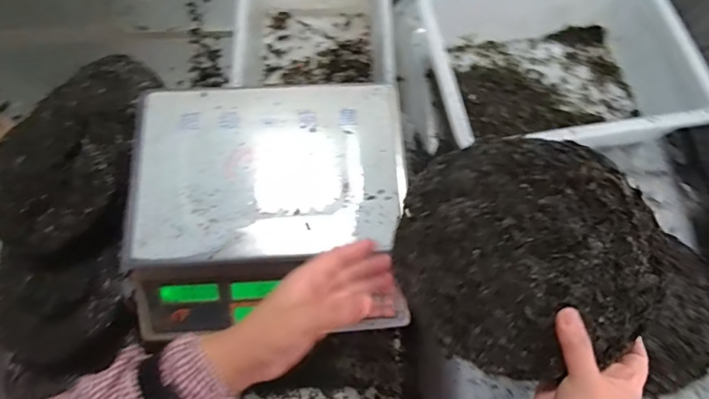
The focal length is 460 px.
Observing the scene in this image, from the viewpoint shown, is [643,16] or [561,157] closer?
[561,157]

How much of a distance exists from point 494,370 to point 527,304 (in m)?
0.063

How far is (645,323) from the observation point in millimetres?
382

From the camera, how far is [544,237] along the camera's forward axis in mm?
392

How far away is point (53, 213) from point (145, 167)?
19.3 cm

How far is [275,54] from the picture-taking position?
925mm

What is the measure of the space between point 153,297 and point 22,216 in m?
0.244

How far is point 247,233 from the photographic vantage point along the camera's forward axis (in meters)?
0.541

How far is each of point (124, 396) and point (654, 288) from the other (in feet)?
1.412

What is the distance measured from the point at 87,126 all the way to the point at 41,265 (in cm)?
20.6

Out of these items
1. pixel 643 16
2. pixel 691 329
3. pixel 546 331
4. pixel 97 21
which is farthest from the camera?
pixel 97 21

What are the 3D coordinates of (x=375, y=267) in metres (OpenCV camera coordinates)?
(0.021, 0.067, 0.457)

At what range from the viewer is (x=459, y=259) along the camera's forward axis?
406 mm

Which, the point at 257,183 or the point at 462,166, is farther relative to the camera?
the point at 257,183

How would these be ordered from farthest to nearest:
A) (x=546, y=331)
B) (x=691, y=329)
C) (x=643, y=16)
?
(x=643, y=16) > (x=691, y=329) > (x=546, y=331)

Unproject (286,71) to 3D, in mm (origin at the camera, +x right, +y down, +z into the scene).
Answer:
(-134, -253, 918)

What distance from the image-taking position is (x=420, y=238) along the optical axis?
41.6cm

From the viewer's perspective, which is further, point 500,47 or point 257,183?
point 500,47

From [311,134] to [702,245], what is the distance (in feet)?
2.031

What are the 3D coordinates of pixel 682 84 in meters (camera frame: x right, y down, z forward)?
(0.466, -0.163, 0.659)

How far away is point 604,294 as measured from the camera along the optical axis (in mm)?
378

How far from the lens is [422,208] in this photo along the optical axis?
41.8cm

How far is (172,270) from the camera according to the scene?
1.770 feet
